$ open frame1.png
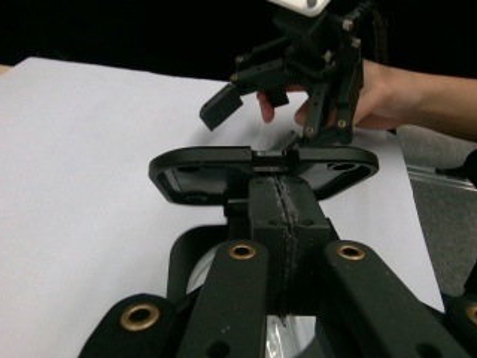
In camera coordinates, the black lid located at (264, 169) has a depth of 106 millimeters.
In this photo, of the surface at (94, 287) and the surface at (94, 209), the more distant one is the surface at (94, 209).
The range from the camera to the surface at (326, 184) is 131 millimeters.
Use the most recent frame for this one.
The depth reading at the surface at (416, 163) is 1286 millimeters.
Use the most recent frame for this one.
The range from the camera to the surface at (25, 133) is 350 millimeters.
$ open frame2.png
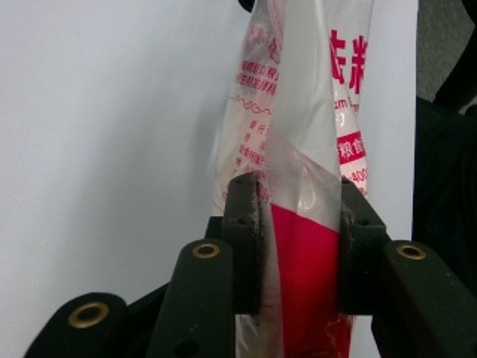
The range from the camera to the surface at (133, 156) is 292 millimeters.
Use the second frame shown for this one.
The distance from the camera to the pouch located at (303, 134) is 86 millimeters.
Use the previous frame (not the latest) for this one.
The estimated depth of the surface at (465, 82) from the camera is 291 millimeters.
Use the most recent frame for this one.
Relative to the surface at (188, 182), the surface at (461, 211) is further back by 65 millimeters.
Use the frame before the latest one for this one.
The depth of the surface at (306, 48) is 251 millimeters.
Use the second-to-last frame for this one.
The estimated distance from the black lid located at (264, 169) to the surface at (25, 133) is 342 millimeters.
